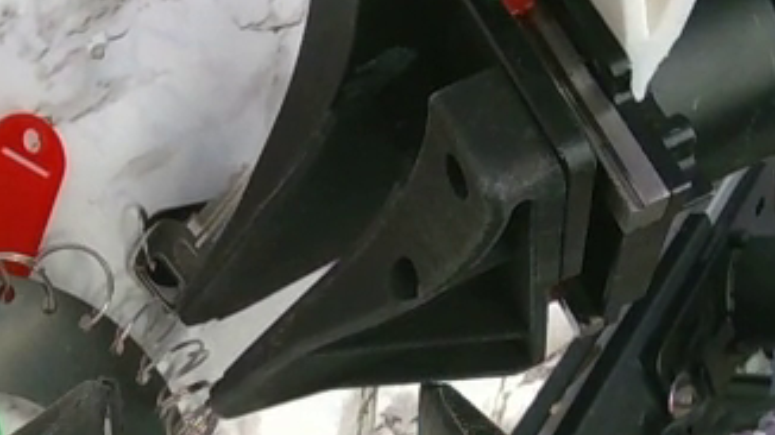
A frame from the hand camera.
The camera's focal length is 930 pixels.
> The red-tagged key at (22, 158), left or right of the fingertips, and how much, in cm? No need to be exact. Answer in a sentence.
The left-right offset of the red-tagged key at (22, 158) with respect to the end effector is 6cm left.
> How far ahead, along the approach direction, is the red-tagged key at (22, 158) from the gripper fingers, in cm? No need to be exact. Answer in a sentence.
The forward offset of the red-tagged key at (22, 158) from the gripper's fingertips along the gripper's axis is 9cm.
